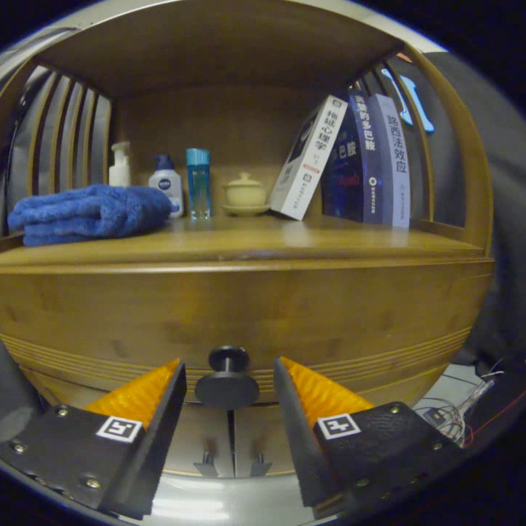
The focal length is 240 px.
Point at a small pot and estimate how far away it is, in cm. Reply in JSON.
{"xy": [244, 188], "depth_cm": 36.0}
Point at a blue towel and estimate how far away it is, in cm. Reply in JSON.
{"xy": [95, 212], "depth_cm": 19.1}
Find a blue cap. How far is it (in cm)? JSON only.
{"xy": [199, 155], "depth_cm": 35.7}
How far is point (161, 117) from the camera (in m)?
0.401
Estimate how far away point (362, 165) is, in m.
0.274
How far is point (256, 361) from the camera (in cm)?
16.1
